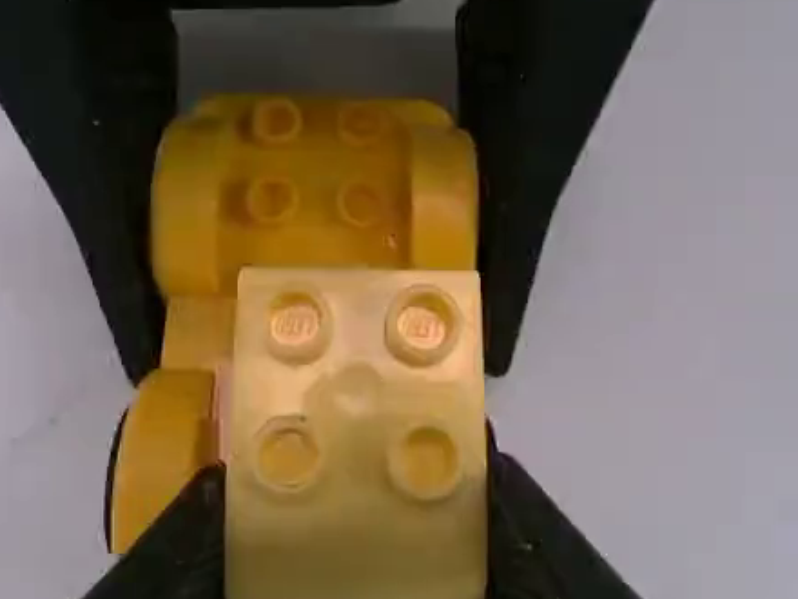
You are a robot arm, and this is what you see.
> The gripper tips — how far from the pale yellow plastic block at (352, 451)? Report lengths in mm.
Distance is 12 mm.
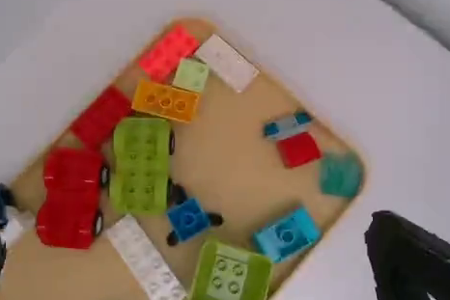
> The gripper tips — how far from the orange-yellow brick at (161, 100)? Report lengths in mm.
Distance is 302 mm.
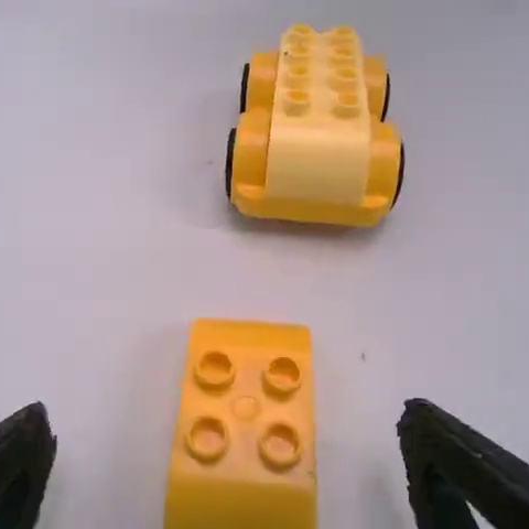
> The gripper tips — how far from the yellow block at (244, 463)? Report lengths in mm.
Distance is 9 mm.
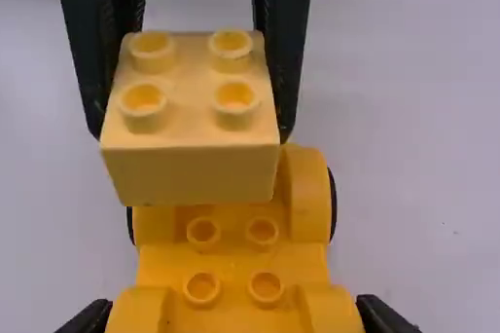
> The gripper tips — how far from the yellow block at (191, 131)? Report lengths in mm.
Distance is 50 mm.
